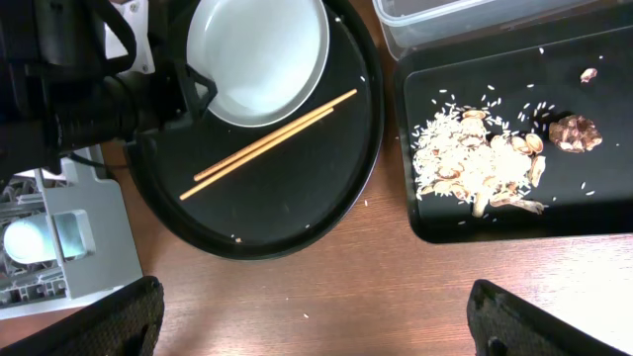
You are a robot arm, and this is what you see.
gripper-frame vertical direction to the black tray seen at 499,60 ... up
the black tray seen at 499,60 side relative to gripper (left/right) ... right
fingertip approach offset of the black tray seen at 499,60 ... 27cm
